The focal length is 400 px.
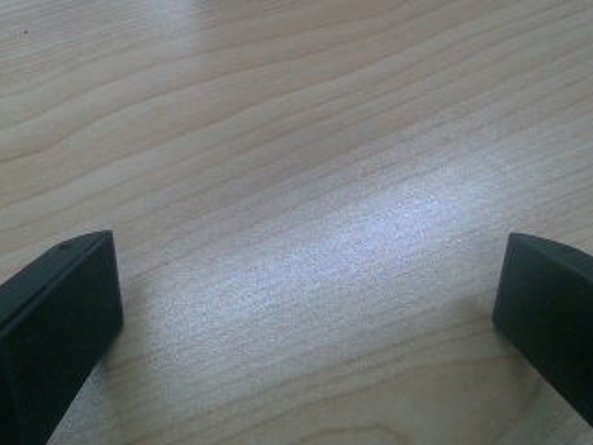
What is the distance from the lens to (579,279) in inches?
2.81

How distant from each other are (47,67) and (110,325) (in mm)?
100

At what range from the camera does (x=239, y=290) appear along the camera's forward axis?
0.103 metres

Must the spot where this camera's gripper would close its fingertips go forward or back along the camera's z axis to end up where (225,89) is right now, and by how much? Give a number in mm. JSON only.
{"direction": "forward", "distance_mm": 19}

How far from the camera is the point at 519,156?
0.128m

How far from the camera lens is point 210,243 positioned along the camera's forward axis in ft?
0.355

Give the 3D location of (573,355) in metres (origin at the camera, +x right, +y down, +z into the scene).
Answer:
(0.049, 0.023, 0.073)

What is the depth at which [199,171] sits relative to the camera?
0.118 metres

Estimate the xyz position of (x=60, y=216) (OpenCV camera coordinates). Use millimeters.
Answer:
(-67, -2, 109)

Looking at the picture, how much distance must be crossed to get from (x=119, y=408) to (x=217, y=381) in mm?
23

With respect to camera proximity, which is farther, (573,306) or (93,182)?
(93,182)

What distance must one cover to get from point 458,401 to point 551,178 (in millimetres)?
73

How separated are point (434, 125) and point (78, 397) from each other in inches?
4.94

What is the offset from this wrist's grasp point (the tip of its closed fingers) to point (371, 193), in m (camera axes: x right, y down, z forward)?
(0.019, -0.016, 0.004)

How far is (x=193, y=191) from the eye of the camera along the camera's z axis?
11.5 cm

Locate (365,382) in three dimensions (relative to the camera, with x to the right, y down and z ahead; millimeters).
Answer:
(16, 38, 96)

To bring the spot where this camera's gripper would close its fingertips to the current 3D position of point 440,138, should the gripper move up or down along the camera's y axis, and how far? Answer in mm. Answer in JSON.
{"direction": "up", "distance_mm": 34}

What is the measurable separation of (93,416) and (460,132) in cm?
12.9

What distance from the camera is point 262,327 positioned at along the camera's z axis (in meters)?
0.099

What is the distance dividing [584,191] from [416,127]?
5.2cm

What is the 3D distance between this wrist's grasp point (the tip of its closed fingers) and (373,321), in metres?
0.027

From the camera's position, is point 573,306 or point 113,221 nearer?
point 573,306

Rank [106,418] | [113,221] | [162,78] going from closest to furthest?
1. [106,418]
2. [113,221]
3. [162,78]

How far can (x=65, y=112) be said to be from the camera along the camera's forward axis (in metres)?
0.125

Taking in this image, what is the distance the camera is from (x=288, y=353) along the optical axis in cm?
9.7

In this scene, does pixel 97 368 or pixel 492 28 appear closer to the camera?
pixel 97 368

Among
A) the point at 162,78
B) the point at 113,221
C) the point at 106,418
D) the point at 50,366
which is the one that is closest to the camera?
the point at 50,366
